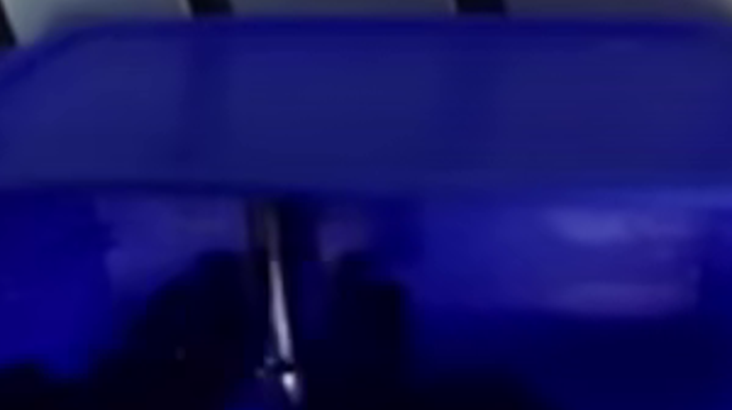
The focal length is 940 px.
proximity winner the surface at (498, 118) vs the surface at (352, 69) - The surface at (498, 118).
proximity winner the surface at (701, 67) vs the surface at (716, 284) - The surface at (701, 67).
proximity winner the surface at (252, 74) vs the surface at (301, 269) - The surface at (252, 74).
